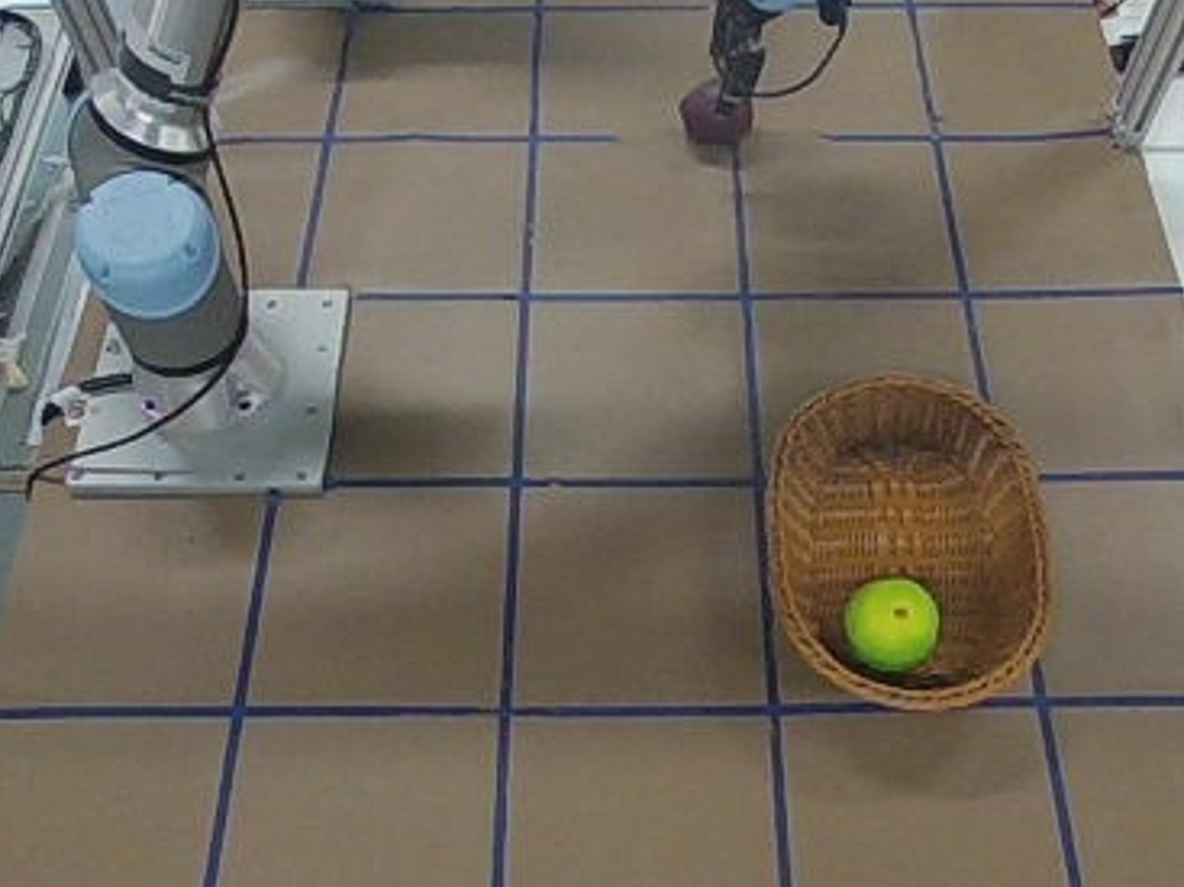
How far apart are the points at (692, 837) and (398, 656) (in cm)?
31.3
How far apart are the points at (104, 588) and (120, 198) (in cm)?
35.8
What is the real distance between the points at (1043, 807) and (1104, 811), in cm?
5.1
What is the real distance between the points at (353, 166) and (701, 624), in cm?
71.1
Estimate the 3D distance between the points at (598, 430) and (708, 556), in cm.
18.2
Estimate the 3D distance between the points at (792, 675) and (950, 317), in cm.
45.8
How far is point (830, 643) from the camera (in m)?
1.021
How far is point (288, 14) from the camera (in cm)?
152.9
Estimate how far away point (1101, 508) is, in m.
1.158
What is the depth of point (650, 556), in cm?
114.0
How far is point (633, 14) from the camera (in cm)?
153.0
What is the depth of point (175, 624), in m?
1.107
